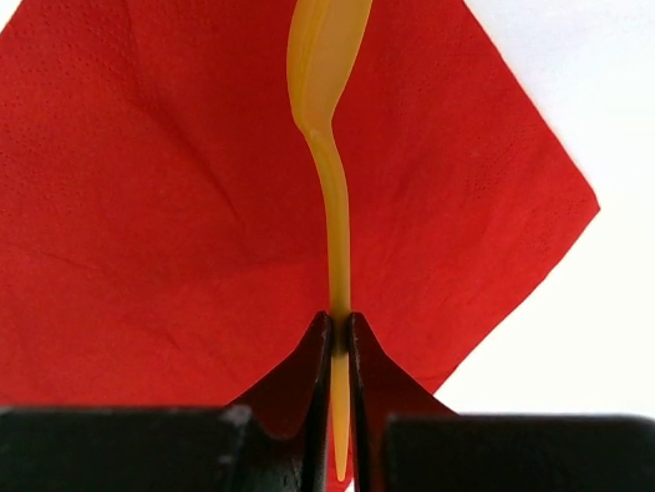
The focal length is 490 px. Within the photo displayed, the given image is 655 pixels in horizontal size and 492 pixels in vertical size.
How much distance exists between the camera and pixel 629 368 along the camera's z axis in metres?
0.280

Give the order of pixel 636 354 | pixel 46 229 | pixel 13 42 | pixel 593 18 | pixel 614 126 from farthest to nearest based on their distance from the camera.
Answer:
pixel 636 354
pixel 614 126
pixel 593 18
pixel 46 229
pixel 13 42

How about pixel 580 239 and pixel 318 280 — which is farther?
pixel 580 239

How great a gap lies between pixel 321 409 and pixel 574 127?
0.532 feet

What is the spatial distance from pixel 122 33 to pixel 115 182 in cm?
4.0

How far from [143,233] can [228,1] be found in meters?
0.071

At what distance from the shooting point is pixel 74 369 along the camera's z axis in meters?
0.166

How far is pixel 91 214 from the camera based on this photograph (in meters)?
0.144

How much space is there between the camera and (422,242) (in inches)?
7.29

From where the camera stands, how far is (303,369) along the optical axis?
95mm

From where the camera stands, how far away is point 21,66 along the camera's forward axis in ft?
0.401

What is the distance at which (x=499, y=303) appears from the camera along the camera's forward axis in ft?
0.705

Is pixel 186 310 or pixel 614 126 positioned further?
pixel 614 126

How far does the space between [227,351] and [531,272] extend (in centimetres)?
13.3

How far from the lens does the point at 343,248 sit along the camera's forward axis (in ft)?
0.483

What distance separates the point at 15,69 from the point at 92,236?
48mm

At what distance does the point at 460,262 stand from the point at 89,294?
0.135 meters

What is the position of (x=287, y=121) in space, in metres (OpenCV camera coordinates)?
(-0.012, -0.037, 0.149)

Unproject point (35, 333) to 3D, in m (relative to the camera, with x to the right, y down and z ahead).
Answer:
(-0.092, 0.028, 0.156)

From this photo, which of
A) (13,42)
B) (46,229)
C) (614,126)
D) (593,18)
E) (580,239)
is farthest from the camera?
(580,239)

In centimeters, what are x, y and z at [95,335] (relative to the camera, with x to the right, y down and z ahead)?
(-7.7, 3.0, 16.3)

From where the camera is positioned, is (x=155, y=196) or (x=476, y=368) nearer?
(x=155, y=196)

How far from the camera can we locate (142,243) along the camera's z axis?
0.153m
